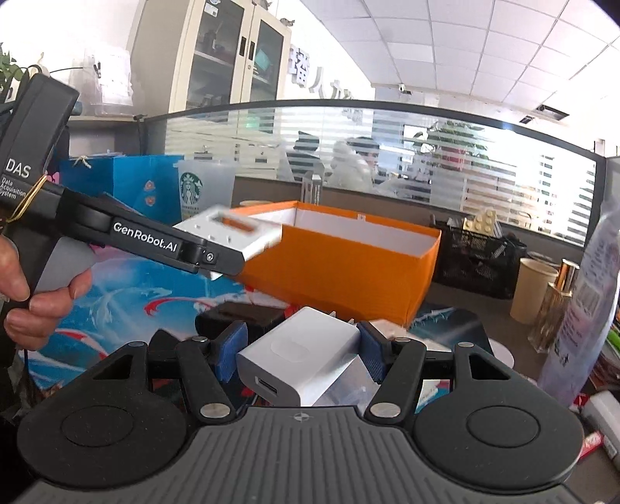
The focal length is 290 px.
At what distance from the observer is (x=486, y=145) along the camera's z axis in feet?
1.60

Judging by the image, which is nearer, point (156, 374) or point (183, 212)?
point (156, 374)

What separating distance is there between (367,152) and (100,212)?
0.61 m

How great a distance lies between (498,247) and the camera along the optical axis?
434mm

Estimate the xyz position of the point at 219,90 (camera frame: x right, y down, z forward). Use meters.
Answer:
(-0.366, -0.769, 1.140)

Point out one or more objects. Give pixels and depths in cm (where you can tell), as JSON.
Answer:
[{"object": "black wire basket", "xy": [476, 264]}, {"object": "white USB charger", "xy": [298, 360], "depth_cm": 10.8}]

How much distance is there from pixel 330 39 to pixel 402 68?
134.6 centimetres

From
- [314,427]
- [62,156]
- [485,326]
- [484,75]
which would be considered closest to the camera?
[314,427]

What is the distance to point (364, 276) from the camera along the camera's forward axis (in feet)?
1.01

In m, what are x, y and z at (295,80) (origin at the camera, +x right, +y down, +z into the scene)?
(-0.031, -1.616, 2.285)

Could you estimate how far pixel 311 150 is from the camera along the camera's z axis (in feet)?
2.24

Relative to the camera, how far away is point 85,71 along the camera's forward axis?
2.403 ft

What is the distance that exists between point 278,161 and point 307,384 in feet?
2.30

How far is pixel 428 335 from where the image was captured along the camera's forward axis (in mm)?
321

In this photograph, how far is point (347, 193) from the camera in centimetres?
66.0

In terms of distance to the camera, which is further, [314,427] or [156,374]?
[156,374]

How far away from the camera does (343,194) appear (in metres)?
0.66

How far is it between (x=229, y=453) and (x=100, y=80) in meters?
1.24
